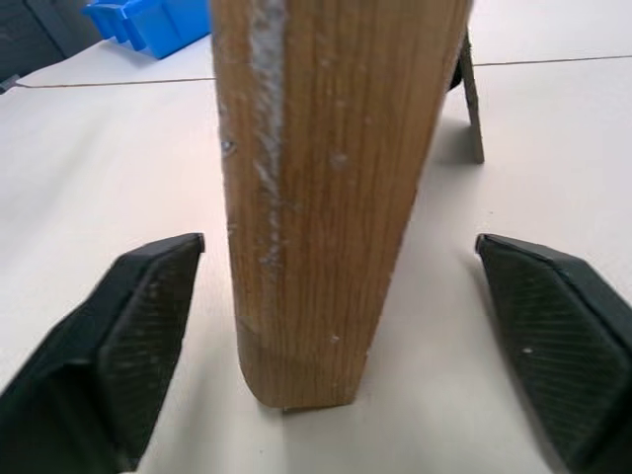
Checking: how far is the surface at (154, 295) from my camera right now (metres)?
Approx. 0.070 m
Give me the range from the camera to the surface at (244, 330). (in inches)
Approx. 3.1 in
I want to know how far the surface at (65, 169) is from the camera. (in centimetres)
Approx. 24.2 cm
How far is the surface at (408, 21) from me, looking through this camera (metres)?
Approx. 0.048 m
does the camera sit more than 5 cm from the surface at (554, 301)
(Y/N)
Y
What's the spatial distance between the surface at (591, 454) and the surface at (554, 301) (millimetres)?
Approx. 25 mm
